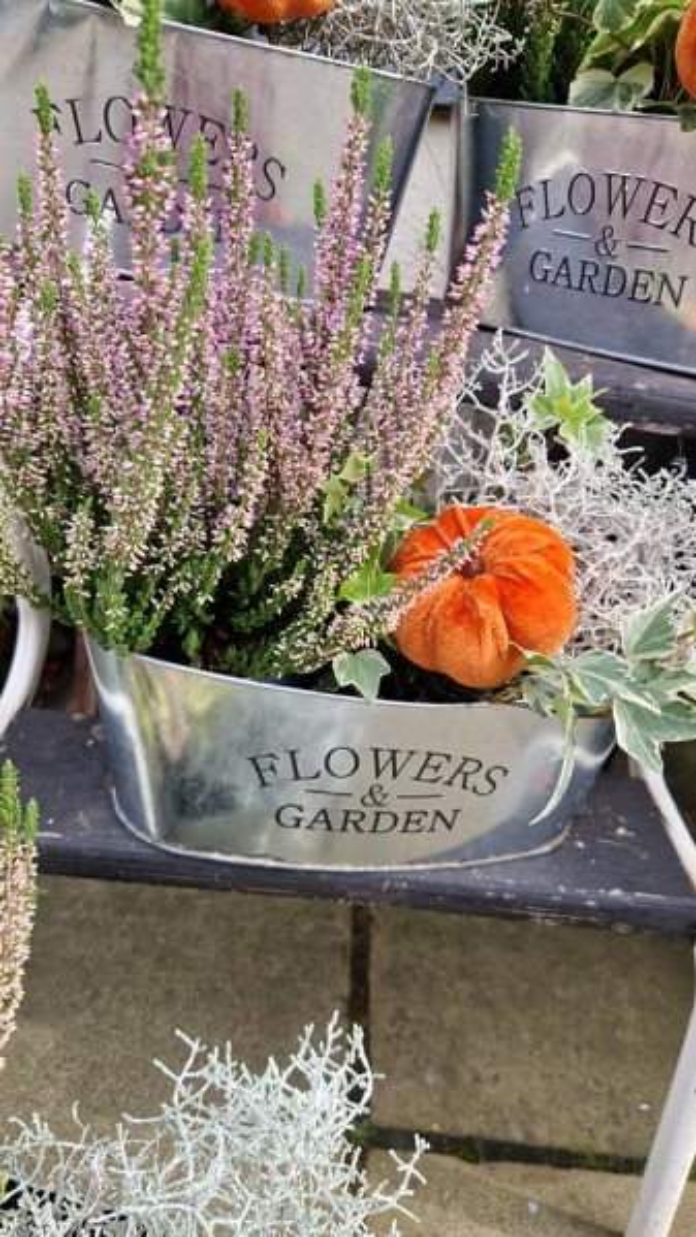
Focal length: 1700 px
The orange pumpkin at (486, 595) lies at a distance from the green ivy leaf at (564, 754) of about 0.10 metres.
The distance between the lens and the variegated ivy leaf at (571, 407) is 0.97 metres.
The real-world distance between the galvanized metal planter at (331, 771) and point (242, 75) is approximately 0.40 metres.
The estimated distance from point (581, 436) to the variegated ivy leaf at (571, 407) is 0.02 metres.
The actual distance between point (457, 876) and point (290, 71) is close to 0.48 metres.
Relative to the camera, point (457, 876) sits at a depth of 1.04 metres.
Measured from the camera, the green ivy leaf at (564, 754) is 0.92 metres away.
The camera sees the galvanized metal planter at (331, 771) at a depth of 0.97 metres.
